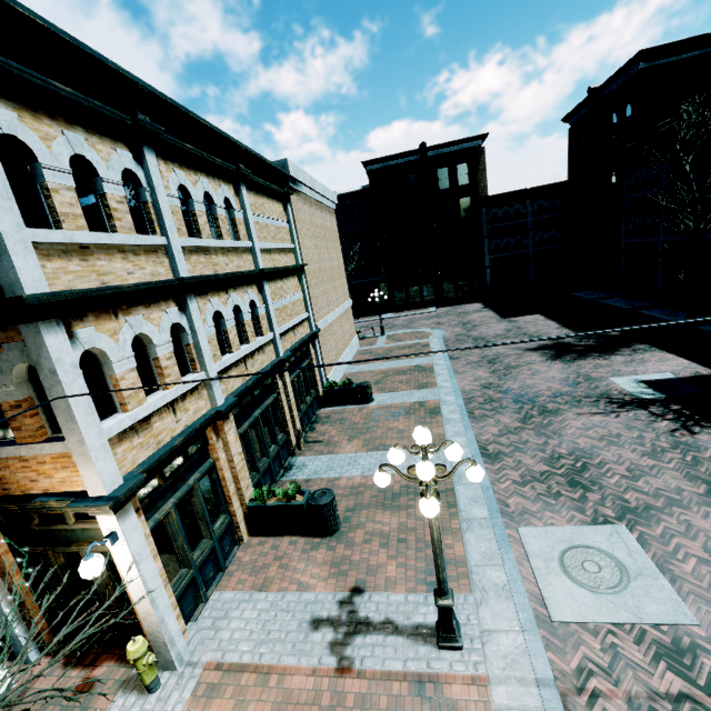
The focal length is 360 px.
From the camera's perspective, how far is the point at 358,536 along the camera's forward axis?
8.09 m

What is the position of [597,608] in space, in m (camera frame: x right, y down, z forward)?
(3.95, 4.14, 5.82)

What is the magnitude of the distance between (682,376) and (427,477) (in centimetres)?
1433

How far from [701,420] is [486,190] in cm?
2930

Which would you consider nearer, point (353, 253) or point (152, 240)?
point (152, 240)

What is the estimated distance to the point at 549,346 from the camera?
1912 cm

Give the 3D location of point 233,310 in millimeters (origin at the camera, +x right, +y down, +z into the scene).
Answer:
(-3307, -1223, 9664)

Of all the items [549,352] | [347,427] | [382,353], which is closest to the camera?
[347,427]

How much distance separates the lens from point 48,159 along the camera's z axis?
491cm

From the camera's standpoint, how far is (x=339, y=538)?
8.13 m

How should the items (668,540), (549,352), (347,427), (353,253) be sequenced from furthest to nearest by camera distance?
(353,253), (549,352), (347,427), (668,540)

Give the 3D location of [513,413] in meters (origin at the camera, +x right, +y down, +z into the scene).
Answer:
(5.61, 2.07, 12.60)

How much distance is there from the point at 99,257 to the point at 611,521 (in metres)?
10.8

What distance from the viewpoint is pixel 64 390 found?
15.1ft

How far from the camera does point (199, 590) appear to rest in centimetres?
700

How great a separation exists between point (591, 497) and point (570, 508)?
0.66 m

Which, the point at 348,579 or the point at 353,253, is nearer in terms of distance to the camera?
the point at 348,579

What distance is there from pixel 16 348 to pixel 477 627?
7.91 meters

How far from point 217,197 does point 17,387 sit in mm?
6307

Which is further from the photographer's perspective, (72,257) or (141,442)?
(141,442)

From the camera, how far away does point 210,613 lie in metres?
6.79

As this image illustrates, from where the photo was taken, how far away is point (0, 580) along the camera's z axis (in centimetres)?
614

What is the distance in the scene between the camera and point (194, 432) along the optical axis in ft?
22.9
